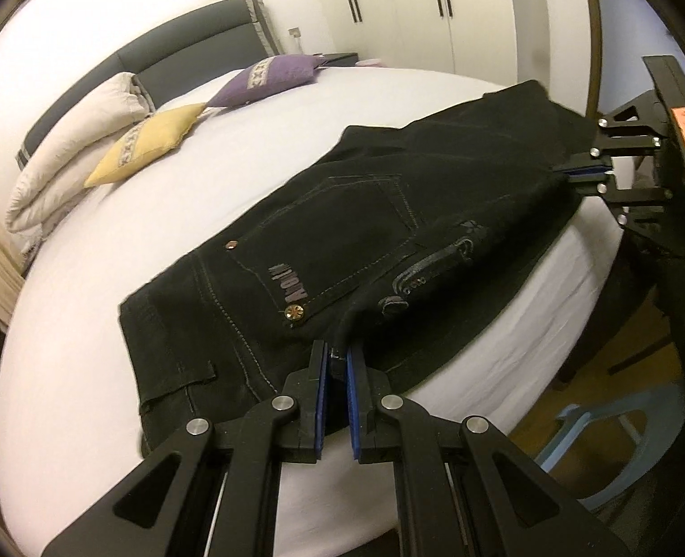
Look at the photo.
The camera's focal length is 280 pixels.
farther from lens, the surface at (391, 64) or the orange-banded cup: can't see any orange-banded cup
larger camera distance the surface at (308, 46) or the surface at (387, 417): the surface at (308, 46)
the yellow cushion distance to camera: 697 mm
